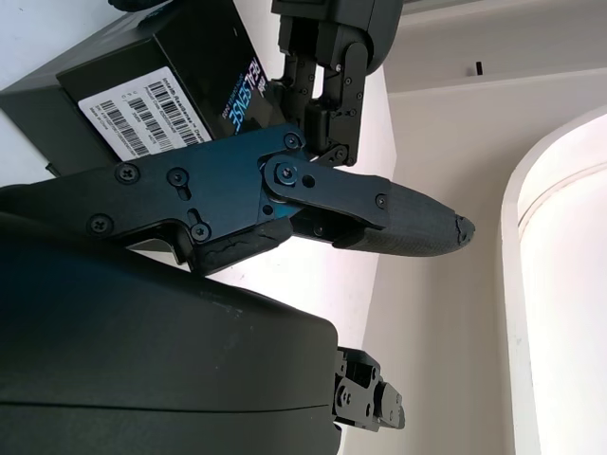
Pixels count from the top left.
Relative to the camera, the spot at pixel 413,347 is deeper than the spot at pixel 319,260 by 40.9 cm.
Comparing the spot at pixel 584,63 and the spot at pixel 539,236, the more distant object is the spot at pixel 584,63.
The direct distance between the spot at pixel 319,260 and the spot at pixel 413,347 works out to 52.6 cm.
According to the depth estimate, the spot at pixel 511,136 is 108.5 cm from the camera.
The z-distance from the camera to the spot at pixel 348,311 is 58.1 cm.
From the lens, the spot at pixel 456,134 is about 116.5 cm away.
